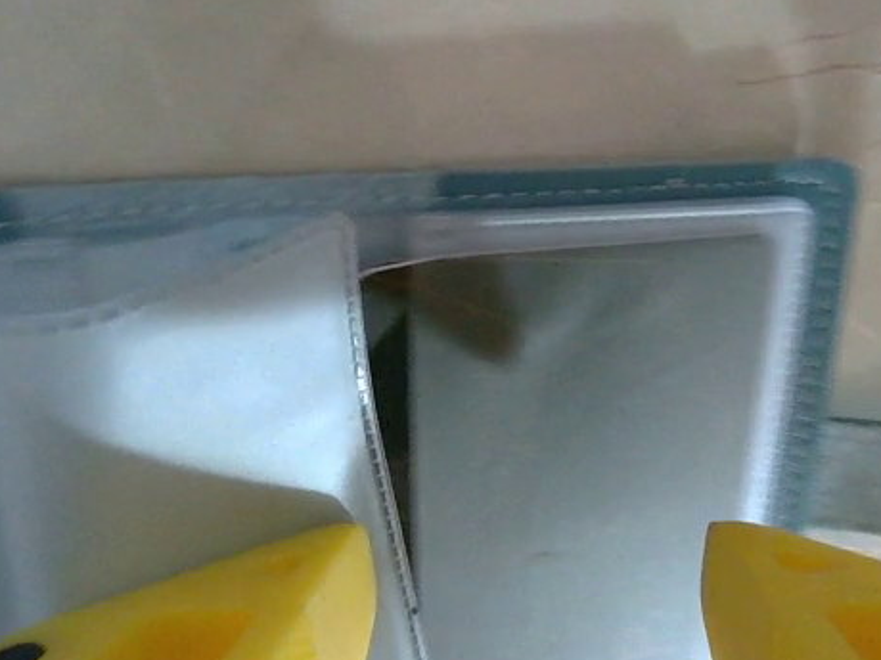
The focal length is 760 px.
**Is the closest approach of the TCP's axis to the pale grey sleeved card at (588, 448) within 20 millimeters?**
Yes.

